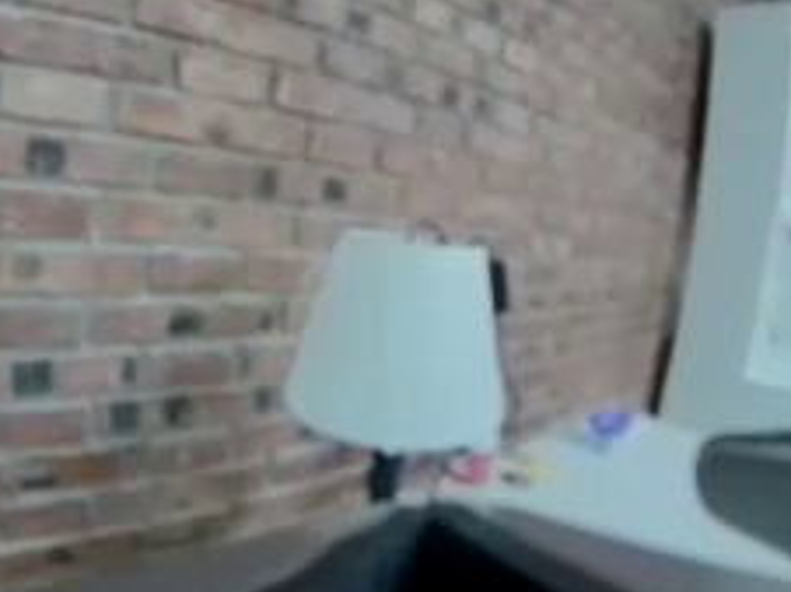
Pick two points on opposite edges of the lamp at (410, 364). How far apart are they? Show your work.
Actual span ≈ 19.0 cm
Edge pixels: (292, 364), (498, 364)
Span in the image = 498 − 292 = 206 px
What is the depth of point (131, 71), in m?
0.509
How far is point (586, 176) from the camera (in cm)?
116.5
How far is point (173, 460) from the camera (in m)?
0.602
